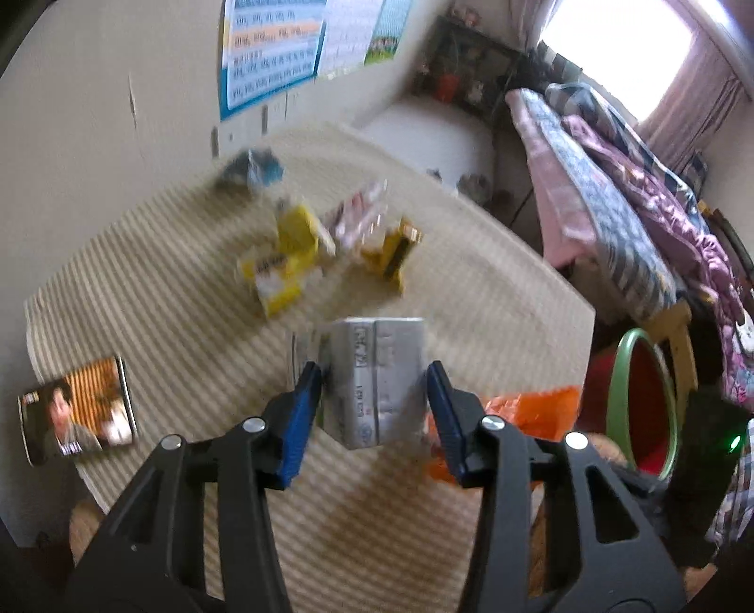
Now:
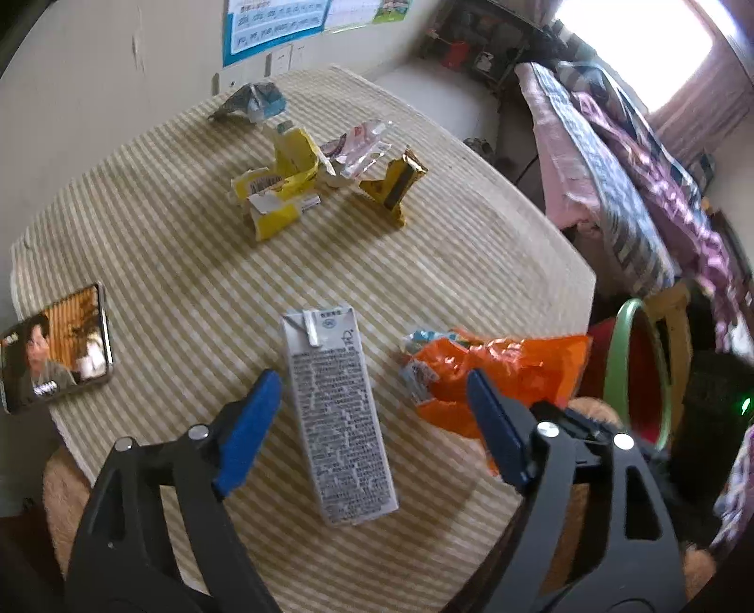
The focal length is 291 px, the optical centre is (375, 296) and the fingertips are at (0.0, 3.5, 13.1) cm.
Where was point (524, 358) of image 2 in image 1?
[521, 414]
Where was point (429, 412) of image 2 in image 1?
[431, 468]
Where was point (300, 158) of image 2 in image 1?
[301, 234]
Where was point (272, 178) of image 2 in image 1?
[275, 256]
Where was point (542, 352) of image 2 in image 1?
[537, 406]
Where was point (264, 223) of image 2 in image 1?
[271, 302]
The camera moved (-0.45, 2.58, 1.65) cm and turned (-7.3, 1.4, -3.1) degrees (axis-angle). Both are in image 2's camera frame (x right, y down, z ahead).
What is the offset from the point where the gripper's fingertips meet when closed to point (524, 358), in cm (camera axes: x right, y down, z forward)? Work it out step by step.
In image 1: (521, 414)
Lens distortion: too large to triangulate
Estimated depth ≈ 15.6 cm
Right of the camera ≈ 9.0 cm
Down from the camera ≈ 3.7 cm
Offset = (right, down, depth) - fingertips = (9.0, 3.7, 15.6) - (0.0, 3.5, 13.1) = (9.0, 0.2, 2.5) cm
Between the fingers? no
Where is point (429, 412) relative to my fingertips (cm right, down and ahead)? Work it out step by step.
In image 1: (431, 468)
Lens distortion: too large to triangulate
Estimated depth ≈ 15.8 cm
Right of the camera ≈ 3.1 cm
Down from the camera ≈ 6.8 cm
Offset = (right, down, depth) - fingertips = (3.1, 6.8, 15.8) - (0.0, 3.5, 13.1) = (3.1, 3.3, 2.7) cm
Between the fingers? no
